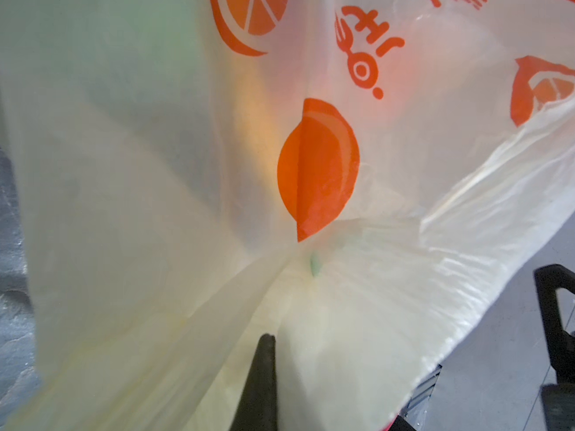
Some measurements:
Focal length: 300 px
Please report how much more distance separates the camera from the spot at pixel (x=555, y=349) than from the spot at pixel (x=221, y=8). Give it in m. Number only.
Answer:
0.067
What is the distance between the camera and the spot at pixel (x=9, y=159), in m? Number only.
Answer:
0.111
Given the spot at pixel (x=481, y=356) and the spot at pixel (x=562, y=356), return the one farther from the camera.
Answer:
spot at pixel (x=481, y=356)
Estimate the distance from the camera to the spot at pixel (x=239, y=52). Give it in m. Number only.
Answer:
0.136
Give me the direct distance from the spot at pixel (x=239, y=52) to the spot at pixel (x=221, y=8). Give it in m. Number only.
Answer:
0.019
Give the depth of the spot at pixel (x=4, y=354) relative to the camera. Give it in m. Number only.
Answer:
0.136
